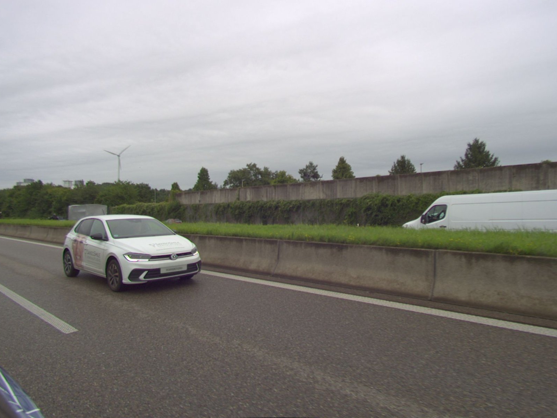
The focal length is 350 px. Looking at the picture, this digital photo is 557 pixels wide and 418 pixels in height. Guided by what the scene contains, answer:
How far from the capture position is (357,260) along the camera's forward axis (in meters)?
6.70

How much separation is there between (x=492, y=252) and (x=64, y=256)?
900cm

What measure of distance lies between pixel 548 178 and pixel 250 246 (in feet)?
98.2

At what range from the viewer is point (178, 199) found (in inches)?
2522

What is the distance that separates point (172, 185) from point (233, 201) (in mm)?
23829

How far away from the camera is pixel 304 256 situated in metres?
7.58

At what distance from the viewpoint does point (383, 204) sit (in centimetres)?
3624

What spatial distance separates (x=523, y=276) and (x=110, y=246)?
855 cm

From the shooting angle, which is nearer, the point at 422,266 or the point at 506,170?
the point at 422,266

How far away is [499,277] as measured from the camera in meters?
5.19

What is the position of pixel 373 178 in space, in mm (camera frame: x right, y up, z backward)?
(10440, 3316, -38264)

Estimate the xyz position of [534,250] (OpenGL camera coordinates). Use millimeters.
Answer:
(3741, -588, -5055)

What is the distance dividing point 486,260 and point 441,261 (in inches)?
25.8

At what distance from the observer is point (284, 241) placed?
802 centimetres

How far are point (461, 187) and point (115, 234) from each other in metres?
31.5

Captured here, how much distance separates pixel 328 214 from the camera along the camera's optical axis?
4107 centimetres

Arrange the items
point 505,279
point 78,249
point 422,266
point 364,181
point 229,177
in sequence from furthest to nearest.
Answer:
point 229,177, point 364,181, point 78,249, point 422,266, point 505,279

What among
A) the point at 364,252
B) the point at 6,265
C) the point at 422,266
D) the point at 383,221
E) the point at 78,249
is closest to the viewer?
the point at 422,266

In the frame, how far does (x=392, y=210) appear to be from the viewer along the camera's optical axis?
118ft

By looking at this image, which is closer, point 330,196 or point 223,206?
point 330,196

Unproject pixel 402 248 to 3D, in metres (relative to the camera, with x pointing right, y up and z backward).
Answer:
(2.23, -0.69, -6.20)

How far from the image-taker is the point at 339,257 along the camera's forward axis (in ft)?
23.0

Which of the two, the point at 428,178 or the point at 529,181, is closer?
the point at 529,181
